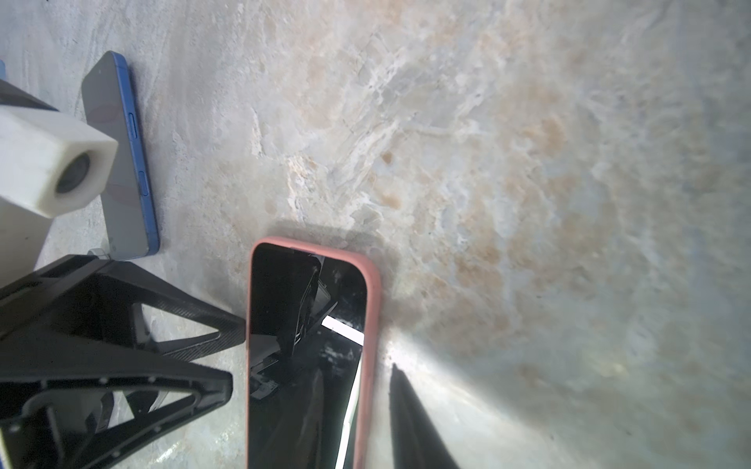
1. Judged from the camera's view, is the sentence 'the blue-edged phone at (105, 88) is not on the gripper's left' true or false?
false
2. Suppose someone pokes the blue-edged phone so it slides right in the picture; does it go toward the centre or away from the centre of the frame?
toward the centre
